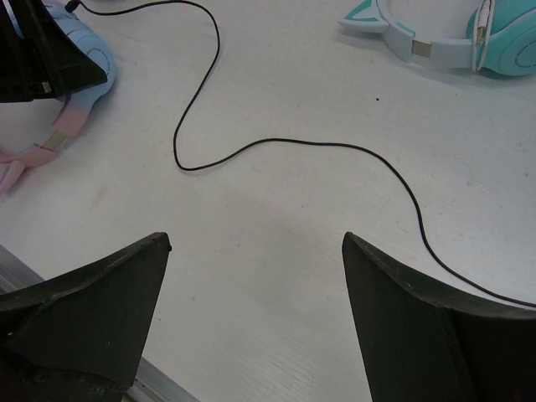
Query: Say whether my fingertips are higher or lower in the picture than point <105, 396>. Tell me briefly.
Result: The fingertips are higher in the picture.
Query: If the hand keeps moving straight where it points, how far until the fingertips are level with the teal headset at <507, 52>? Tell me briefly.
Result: 7.6 inches in the pointing direction.
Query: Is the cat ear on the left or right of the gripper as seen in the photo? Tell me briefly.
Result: From what I can see, right.
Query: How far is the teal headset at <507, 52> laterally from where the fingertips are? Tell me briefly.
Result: For the teal headset at <507, 52>: 8.1 inches right.
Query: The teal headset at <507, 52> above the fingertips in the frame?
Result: Yes.
